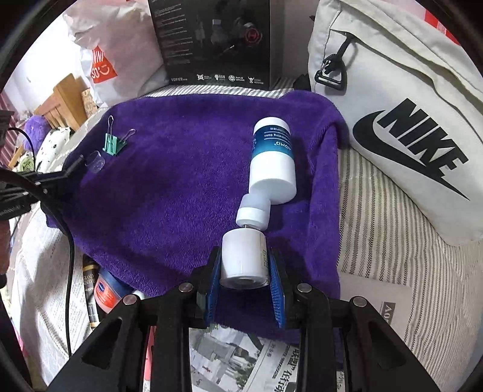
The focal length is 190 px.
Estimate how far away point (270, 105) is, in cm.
18.0
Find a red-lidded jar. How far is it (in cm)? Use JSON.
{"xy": [106, 292], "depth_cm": 10.4}
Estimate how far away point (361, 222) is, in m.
0.144
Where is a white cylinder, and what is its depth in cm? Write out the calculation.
Location: (244, 256)
Edge pixels: (221, 258), (267, 258)
Span in pixels = 267 - 221 = 46 px
Real span ≈ 2.6 cm
Distance = focal length × real span / span in pixels = 190 × 2.6 / 46 = 10.7 cm
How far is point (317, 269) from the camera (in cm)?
9.9
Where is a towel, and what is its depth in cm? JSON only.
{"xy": [181, 187], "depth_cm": 16.6}
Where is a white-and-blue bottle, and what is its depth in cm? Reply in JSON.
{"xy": [273, 160], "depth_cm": 13.0}
